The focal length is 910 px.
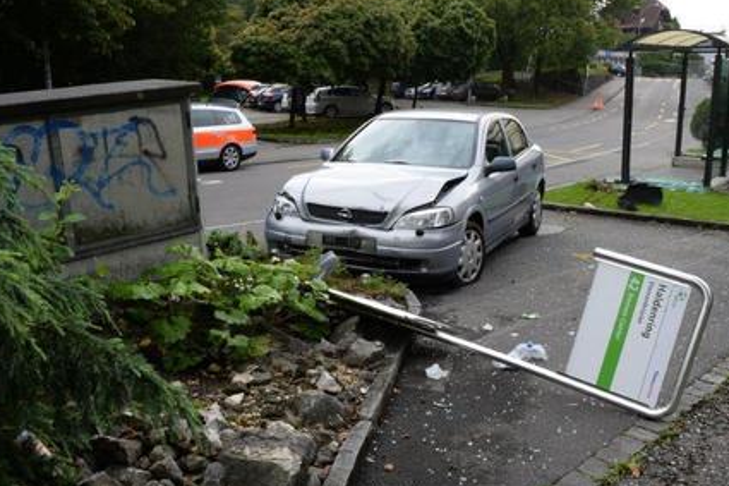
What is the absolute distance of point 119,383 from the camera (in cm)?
273

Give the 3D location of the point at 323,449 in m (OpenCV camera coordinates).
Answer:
(-0.22, 1.12, 4.96)

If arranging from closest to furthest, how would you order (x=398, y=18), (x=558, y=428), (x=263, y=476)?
(x=263, y=476) → (x=558, y=428) → (x=398, y=18)

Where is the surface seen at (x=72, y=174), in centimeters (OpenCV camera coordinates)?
(-204, -48, 632)

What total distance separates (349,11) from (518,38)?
29.2 meters

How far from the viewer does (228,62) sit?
3320cm

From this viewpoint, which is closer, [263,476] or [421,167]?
[263,476]

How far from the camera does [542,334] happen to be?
7596mm

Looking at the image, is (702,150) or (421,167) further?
(702,150)

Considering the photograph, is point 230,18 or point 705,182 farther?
point 230,18

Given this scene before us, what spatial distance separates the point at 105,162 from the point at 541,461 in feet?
11.9

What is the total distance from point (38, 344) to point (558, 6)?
60995 millimetres

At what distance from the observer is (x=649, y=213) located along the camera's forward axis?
46.3 ft

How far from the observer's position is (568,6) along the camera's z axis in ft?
197

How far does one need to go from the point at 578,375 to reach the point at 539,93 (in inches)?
2479

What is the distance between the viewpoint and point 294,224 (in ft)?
28.1

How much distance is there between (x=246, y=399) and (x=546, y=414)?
192cm

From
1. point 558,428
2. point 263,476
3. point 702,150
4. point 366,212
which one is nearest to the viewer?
point 263,476

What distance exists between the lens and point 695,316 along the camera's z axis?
27.1 feet

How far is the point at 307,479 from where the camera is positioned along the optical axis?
178 inches

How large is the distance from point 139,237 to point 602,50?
66.7 meters

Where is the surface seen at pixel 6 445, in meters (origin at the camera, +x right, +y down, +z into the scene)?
(-1.05, 0.59, 2.65)

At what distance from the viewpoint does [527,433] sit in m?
5.54
